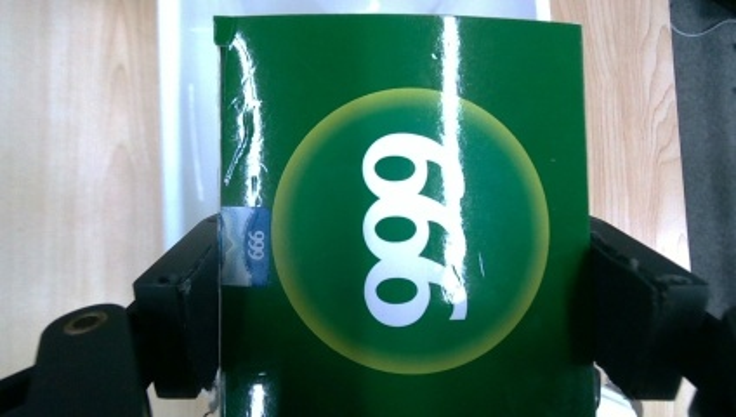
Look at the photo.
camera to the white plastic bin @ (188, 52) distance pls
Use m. About 0.281 metres
